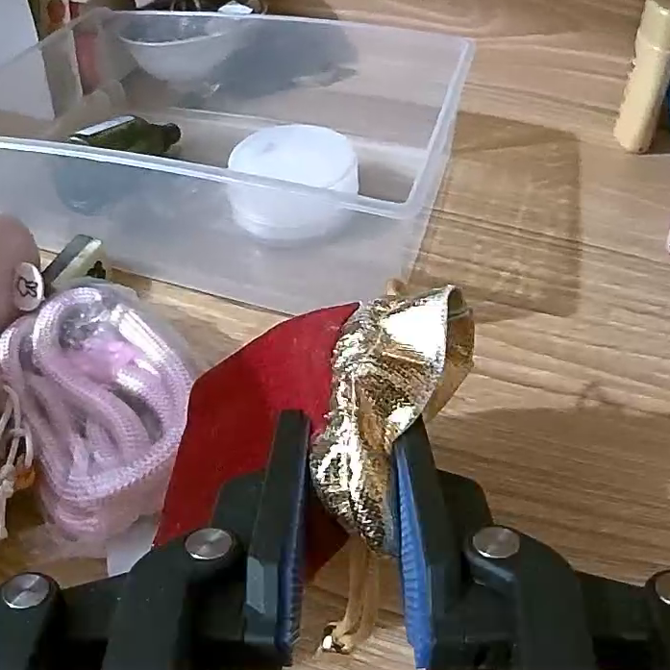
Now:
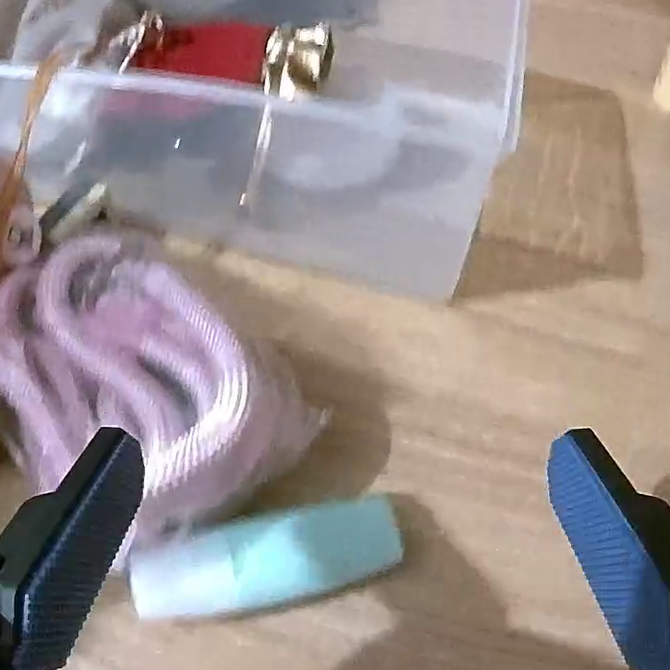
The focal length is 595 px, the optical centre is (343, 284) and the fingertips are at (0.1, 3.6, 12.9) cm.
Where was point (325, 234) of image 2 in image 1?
[281, 281]
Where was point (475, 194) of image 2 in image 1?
[410, 241]
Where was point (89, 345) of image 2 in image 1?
[76, 380]
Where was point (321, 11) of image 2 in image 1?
[296, 70]
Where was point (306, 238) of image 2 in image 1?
[265, 286]
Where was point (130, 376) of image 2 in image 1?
[108, 403]
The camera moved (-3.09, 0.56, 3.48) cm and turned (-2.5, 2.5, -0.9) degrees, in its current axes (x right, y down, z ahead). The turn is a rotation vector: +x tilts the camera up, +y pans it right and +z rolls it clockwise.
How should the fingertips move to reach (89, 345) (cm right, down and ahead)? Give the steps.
In image 1: (76, 380)
Lens distortion: too large to triangulate
Depth ≈ 16.9 cm
Right of the camera ≈ -7.7 cm
Down from the camera ≈ 1.9 cm
Offset = (right, down, depth) − fingertips = (-7.7, 1.9, 16.9) − (0.1, 3.6, 12.9) = (-7.8, -1.7, 4.0) cm
Is that point where the fingertips would close? no
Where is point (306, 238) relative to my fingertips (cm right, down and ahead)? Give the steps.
In image 1: (265, 286)
Lens distortion: small
Corrected for the turn = (265, 286) rotated by (2.5, -2.5, 0.9) degrees = (239, 259)
Shift in x = 239 − 306 = -67 px
Pixels from centre = 239 − 343 = -104 px
Depth = (focal length × move right − pixels from centre × move ahead) / shift = (595 × (-3.09) − (-104) × 3.48) / (-67) = (-1838.55 − (-361.92)) / (-67) = -1476.63 / (-67) = 22.0 cm
Right of the camera = (x − centre x) × depth / focal length = (306 − 343) × 22.0 / 595 = -1.4 cm
Down from the camera = (y − centre y) × depth / focal length = (238 − 284) × 22.0 / 595 = -1.7 cm
Offset = (right, down, depth) − fingertips = (-1.4, -1.7, 22.0) − (0.1, 3.6, 12.9) = (-1.5, -5.3, 9.1) cm
Is that point where the fingertips would close? no
